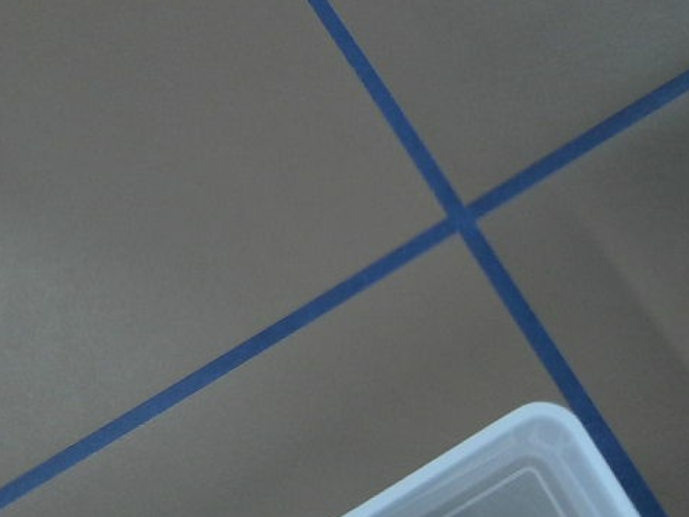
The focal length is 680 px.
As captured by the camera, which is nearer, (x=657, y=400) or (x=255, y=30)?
(x=657, y=400)

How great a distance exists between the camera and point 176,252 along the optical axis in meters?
0.38

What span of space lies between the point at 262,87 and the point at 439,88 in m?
0.10

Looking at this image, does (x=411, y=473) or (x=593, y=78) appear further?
(x=593, y=78)

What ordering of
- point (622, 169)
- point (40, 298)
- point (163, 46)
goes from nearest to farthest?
point (622, 169)
point (40, 298)
point (163, 46)

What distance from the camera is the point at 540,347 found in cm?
31.9

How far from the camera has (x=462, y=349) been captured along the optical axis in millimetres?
328

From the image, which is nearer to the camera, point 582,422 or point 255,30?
point 582,422

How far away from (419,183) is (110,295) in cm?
18.0

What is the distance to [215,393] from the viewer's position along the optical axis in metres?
0.35

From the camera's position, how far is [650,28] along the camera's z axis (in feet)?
1.17

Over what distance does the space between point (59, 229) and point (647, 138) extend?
32.7 cm

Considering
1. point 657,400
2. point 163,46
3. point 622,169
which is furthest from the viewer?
point 163,46

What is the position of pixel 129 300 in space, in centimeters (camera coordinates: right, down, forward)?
(-11.7, 2.3, 37.7)

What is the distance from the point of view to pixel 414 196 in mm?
358

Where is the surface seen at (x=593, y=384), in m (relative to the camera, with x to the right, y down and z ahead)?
(0.115, 0.058, 0.309)

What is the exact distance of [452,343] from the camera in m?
0.33

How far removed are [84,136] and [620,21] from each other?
0.32 metres

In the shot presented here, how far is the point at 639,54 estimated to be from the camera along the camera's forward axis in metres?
0.35

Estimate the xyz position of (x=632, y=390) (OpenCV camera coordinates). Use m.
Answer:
(0.131, 0.060, 0.305)

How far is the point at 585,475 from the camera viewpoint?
240 millimetres

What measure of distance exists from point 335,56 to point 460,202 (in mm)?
118

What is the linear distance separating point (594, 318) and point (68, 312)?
0.916 ft
